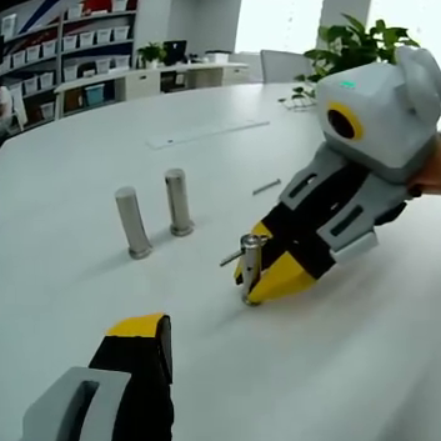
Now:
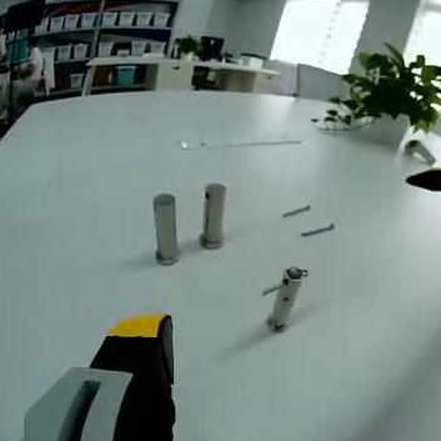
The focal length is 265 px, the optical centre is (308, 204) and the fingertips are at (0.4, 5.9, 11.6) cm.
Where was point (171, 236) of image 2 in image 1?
[139, 229]
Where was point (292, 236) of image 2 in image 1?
[264, 211]
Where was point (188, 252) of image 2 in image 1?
[160, 244]
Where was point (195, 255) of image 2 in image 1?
[167, 245]
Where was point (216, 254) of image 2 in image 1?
[188, 240]
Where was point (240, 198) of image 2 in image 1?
[209, 183]
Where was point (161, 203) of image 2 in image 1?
[123, 198]
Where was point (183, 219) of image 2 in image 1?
[148, 211]
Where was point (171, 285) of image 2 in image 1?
[145, 277]
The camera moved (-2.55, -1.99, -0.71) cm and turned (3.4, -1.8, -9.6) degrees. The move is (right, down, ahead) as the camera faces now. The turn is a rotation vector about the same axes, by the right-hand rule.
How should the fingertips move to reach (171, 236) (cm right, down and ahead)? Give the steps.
Match in image 1: (139, 229)
Lens distortion: too large to triangulate
Depth by eye ≈ 21.1 cm
Right of the camera ≈ -12.1 cm
Down from the camera ≈ 2.9 cm
From the fingertips = (right, down, depth) − fingertips = (-12.1, 2.9, 21.1) − (0.4, 5.9, 11.6) = (-12.5, -3.0, 9.5) cm
Would the fingertips close on that exact spot? no
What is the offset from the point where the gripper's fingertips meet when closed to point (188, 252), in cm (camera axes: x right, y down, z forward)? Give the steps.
Match in image 1: (160, 244)
Lens distortion: too large to triangulate
Depth by eye ≈ 23.9 cm
Right of the camera ≈ -11.9 cm
Down from the camera ≈ 4.8 cm
From the fingertips = (right, down, depth) − fingertips = (-11.9, 4.8, 23.9) − (0.4, 5.9, 11.6) = (-12.3, -1.1, 12.3) cm
Would the fingertips close on that exact spot? no
